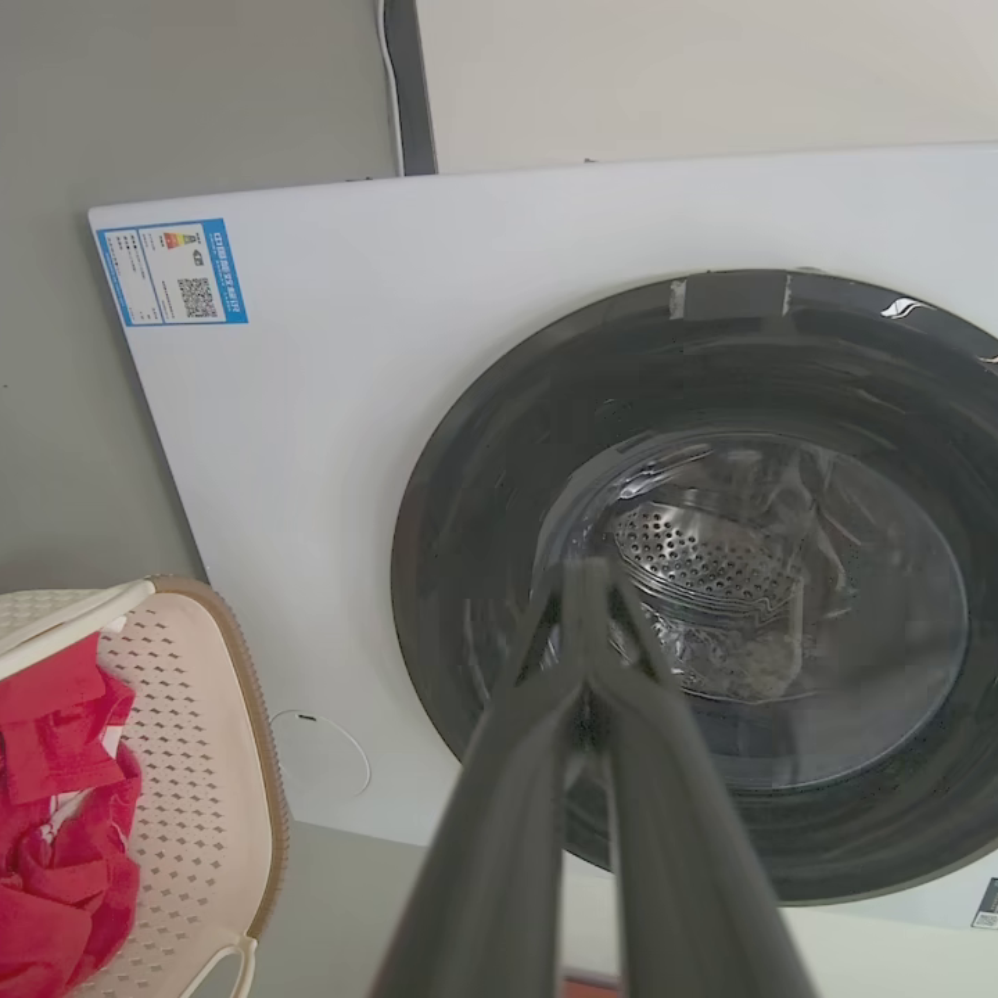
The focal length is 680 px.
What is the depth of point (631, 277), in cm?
41.2
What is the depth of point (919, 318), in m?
0.378
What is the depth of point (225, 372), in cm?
47.9
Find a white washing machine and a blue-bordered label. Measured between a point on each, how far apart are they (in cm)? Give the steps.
White washing machine: pixel (961, 404), depth ≈ 38.9 cm
Blue-bordered label: pixel (167, 261), depth ≈ 45.1 cm
Gap across the image ≈ 51.7 cm
Depth gap = 45.1 - 38.9 = 6.2 cm
Total distance = √(gap across the image² + depth gap²) = √(51.7² + 6.2²) = 52.1 cm
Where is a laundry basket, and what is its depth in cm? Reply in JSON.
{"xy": [228, 864], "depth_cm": 49.3}
